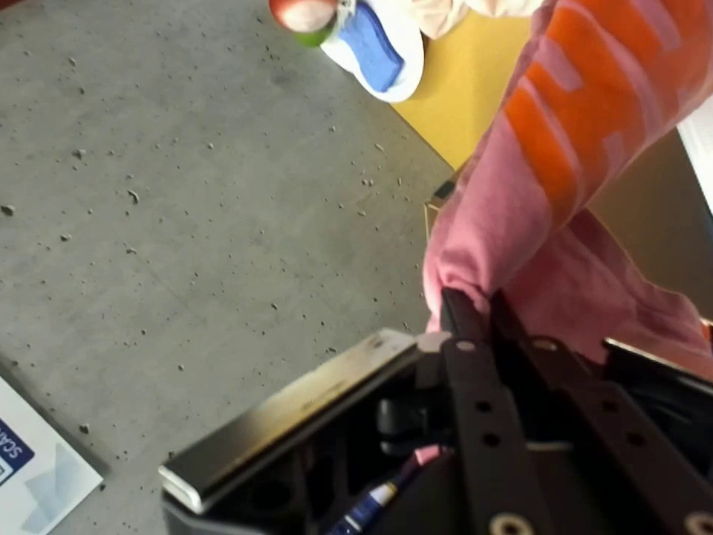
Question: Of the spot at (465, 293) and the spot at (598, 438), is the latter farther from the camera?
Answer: No

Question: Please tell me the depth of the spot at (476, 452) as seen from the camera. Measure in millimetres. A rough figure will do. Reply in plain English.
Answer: Maybe 83 millimeters.

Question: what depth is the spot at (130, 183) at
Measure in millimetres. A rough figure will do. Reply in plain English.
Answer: Estimated at 696 millimeters.

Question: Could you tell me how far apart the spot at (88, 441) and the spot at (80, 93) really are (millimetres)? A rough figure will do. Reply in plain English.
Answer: I'd say 425 millimeters.

